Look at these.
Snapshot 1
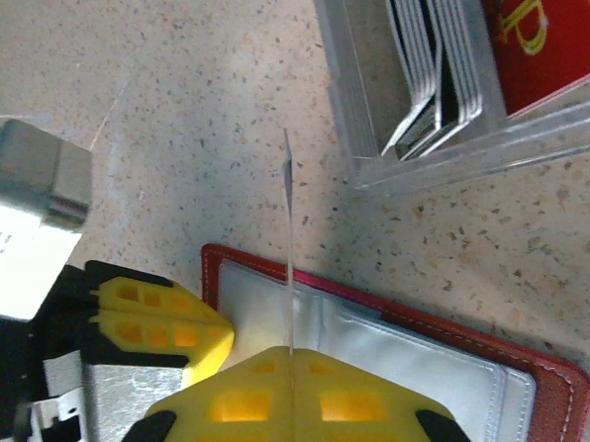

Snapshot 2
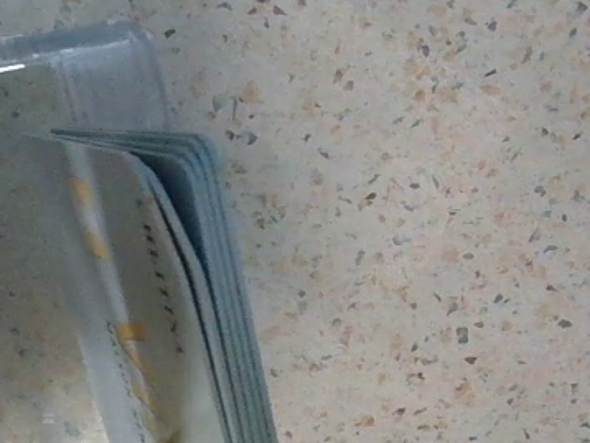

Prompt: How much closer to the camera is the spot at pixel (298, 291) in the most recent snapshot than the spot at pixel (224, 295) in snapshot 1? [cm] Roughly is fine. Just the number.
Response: 3

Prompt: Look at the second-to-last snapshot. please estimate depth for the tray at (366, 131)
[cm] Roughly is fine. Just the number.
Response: 13

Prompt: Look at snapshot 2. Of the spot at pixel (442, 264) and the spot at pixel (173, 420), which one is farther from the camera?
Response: spot at pixel (442, 264)

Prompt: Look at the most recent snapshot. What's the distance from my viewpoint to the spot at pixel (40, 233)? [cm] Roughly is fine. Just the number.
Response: 13

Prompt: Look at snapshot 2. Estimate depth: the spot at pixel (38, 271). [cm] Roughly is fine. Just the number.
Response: 14

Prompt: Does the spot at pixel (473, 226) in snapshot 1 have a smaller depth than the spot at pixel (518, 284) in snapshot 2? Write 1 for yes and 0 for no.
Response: 1

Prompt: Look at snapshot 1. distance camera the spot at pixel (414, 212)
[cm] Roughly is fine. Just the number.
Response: 13

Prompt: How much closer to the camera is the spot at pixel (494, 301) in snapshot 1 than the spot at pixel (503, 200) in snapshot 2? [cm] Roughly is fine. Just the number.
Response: 4

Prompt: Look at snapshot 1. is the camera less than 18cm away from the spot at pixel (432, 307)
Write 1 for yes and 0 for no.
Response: 1

